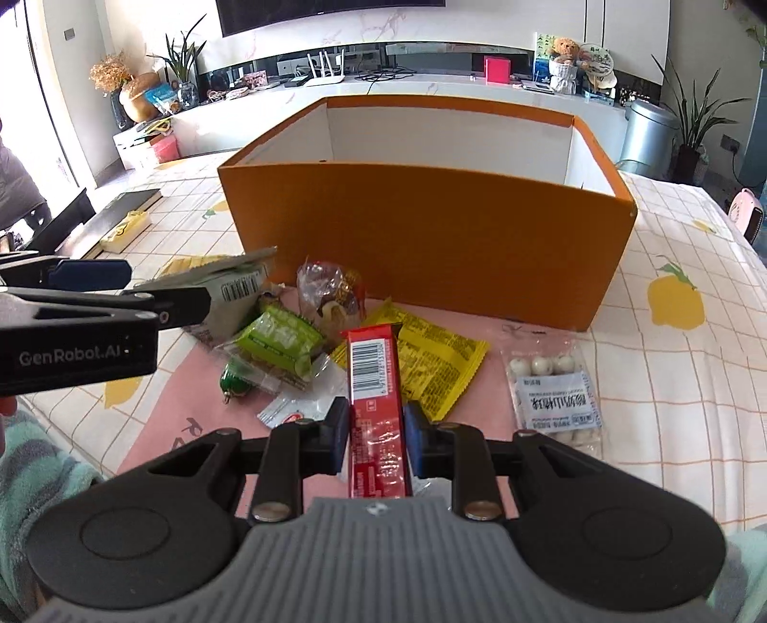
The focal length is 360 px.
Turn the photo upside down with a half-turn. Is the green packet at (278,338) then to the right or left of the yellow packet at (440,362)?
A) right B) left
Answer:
A) right
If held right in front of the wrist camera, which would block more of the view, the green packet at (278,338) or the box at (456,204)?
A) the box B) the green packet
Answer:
A) the box
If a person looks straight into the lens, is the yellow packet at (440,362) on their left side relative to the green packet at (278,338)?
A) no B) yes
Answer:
B) yes
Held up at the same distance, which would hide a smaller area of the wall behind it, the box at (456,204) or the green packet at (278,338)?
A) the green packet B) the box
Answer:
A) the green packet
